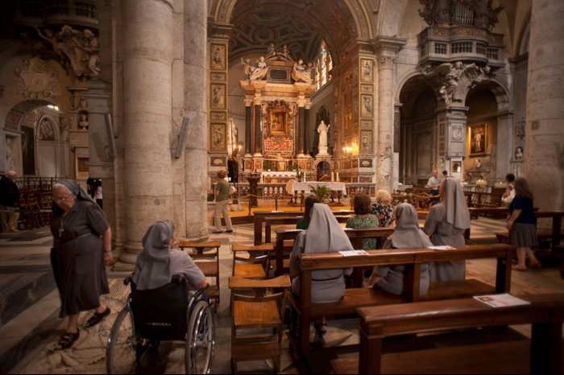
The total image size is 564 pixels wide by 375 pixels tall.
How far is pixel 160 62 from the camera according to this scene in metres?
5.51

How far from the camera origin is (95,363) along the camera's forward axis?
290cm

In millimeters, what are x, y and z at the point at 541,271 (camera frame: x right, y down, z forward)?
(4539, 1471, 5594)

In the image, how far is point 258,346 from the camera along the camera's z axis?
2691 millimetres

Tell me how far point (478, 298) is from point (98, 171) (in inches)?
238

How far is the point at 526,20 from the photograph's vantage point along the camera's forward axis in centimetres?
1627

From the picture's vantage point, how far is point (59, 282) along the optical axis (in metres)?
3.25

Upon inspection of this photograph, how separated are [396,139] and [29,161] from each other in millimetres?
19684

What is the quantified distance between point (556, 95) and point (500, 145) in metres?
11.2

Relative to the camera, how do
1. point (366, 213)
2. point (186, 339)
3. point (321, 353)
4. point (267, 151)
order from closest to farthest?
1. point (186, 339)
2. point (321, 353)
3. point (366, 213)
4. point (267, 151)

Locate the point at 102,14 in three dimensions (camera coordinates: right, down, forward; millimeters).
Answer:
(-3403, -3281, 6078)

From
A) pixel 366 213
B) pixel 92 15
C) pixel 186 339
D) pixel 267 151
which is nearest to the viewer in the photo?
pixel 186 339

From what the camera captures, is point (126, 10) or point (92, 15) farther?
point (92, 15)

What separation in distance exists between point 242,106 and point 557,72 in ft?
93.1

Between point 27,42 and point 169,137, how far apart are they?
45.2 ft

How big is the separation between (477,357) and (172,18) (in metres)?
6.62

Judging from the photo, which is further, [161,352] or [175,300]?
[161,352]

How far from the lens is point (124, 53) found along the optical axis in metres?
5.46

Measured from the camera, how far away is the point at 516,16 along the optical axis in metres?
16.7

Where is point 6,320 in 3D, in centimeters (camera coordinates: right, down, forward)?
(-323, 157, 376)

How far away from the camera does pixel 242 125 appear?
3359 centimetres

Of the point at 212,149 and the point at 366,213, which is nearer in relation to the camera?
the point at 366,213

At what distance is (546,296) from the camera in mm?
2258
